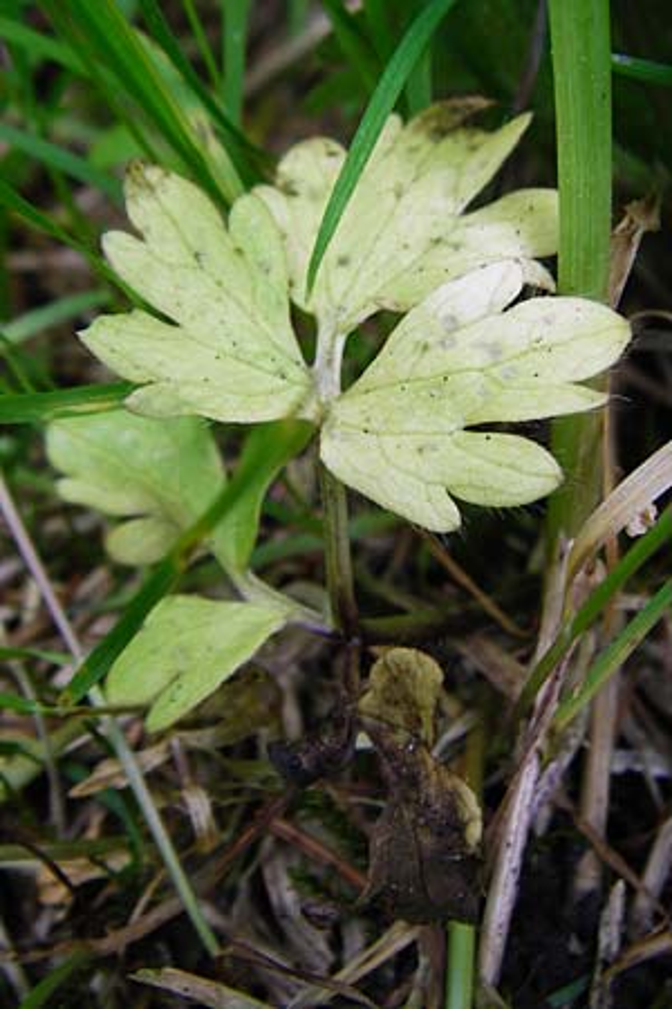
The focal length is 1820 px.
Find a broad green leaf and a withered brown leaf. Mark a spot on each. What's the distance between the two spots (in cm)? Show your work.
Broad green leaf: pixel (467, 393), depth ≈ 21.8 cm
Withered brown leaf: pixel (417, 801), depth ≈ 22.7 cm
Gap across the image ≈ 5.1 cm
Depth gap = 22.7 - 21.8 = 0.9 cm
Total distance = √(gap across the image² + depth gap²) = √(5.1² + 0.9²) = 5.2 cm
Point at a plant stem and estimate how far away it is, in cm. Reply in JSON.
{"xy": [339, 554], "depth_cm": 23.7}
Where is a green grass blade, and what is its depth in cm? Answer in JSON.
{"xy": [162, 579], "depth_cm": 20.7}
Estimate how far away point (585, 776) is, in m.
0.249
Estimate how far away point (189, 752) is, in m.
0.262
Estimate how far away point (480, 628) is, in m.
0.260
